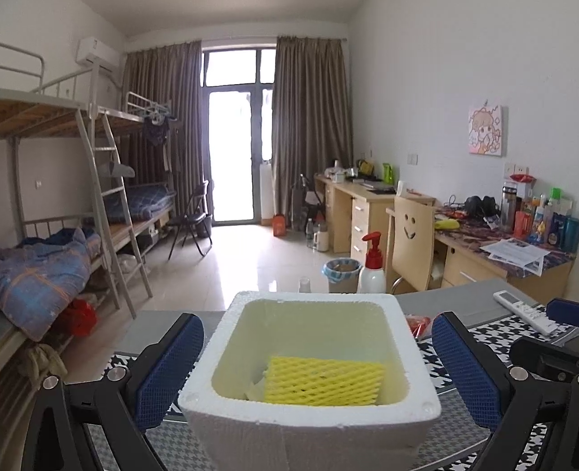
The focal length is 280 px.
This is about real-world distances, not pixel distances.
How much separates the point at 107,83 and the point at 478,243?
438.9 centimetres

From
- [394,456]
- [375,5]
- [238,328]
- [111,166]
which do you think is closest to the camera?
[394,456]

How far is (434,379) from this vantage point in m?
0.338

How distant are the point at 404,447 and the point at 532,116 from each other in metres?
1.547

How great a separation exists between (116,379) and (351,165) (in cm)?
401.0

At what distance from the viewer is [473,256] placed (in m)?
0.818

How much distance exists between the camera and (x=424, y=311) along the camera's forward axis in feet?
1.700

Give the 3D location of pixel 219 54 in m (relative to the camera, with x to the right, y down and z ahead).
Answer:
(-1.105, -2.657, 3.390)

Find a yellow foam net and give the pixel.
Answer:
(324,380)

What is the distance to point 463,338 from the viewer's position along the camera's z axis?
81mm

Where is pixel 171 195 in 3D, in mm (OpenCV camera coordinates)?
(-1582, -524, 3439)

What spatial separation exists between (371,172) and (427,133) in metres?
1.142

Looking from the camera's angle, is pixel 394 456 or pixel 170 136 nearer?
pixel 394 456

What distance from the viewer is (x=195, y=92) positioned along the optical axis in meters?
3.339

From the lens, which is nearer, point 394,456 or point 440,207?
point 394,456

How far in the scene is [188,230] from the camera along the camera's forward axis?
11.518ft

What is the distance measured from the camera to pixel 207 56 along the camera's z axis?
3.361m

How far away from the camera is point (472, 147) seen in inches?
55.49
